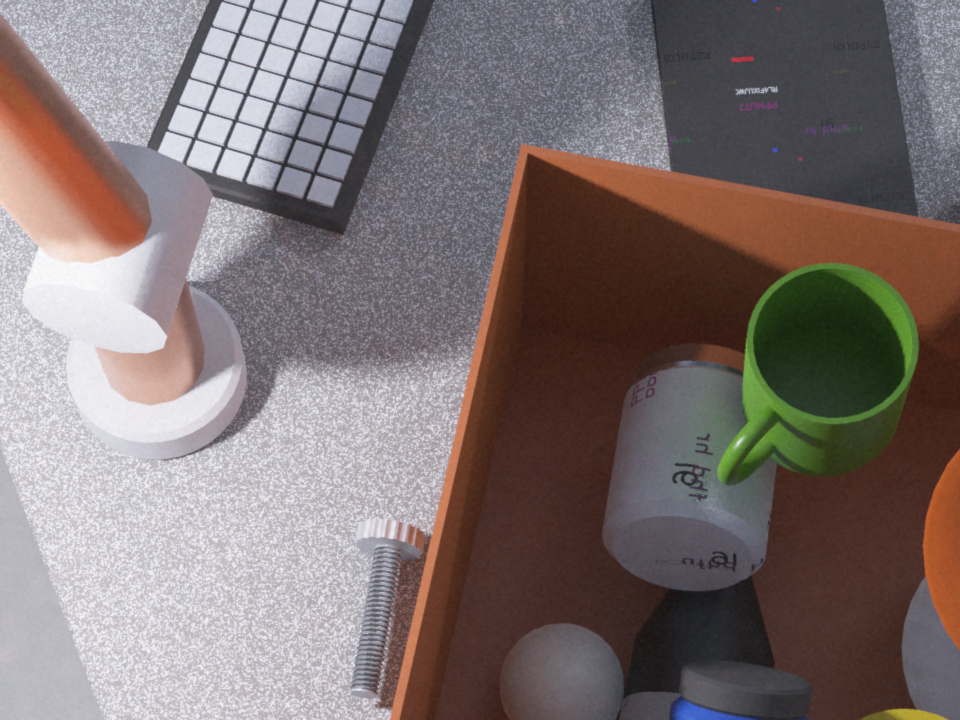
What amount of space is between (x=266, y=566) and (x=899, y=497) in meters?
0.361

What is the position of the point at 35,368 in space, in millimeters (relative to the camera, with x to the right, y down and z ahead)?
(-259, 5, 1406)

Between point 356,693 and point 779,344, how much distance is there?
29.7 cm

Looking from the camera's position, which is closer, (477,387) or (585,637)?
(477,387)

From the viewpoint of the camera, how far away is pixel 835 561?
1.356m

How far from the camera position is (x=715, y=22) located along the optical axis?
1.481 meters

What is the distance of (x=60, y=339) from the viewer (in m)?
1.413

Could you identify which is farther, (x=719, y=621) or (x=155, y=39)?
(x=155, y=39)

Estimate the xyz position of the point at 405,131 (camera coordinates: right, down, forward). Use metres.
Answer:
(-0.045, -0.139, 1.467)

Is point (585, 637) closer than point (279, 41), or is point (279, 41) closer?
point (585, 637)

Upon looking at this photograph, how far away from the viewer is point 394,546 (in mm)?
1335

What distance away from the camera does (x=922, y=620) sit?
1.309 metres

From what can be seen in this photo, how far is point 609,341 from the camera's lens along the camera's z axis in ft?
4.607

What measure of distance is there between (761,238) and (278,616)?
0.345 metres

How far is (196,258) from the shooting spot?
143.3 centimetres

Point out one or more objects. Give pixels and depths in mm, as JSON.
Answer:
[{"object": "mug", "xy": [823, 369], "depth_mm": 1251}]

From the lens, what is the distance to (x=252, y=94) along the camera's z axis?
146.0 cm

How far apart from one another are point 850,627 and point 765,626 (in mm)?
47
